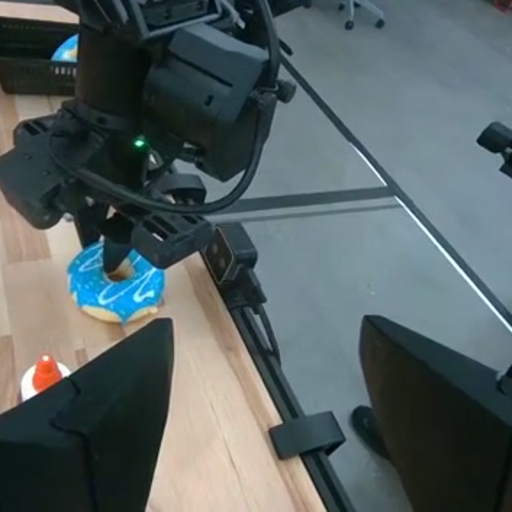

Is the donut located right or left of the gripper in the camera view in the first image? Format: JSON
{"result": "left"}

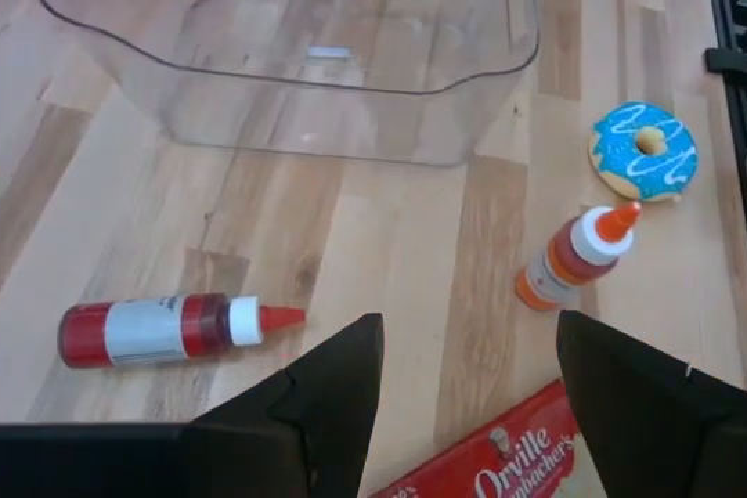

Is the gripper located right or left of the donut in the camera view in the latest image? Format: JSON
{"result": "left"}

